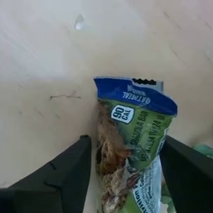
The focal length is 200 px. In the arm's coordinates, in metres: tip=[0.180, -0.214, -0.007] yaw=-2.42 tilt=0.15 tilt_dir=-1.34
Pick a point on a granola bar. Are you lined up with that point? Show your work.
Granola bar: pixel (129, 144)
Where the gripper would land: (130, 146)
Gap right in the picture ≈ -0.004 m
Gap up in the picture ≈ 0.009 m
Picture right, in the arm's axes = (cos(yaw), sin(yaw)) = (cos(-2.42), sin(-2.42)) = (-0.751, -0.661)
Picture up, in the arm's axes = (-sin(yaw), cos(yaw)) = (0.661, -0.751)
Move = gap right × picture right + gap up × picture up = -0.004 × (-0.751, -0.661) + 0.009 × (0.661, -0.751) = (0.009, -0.004) m
Goal = tip + move = (0.180, -0.214) + (0.009, -0.004) = (0.189, -0.218) m
Length of the move = √(0.009² + (-0.004)²) = 0.010 m
Lined up (within 0.02 m)? 0.010 < 0.02, so yes
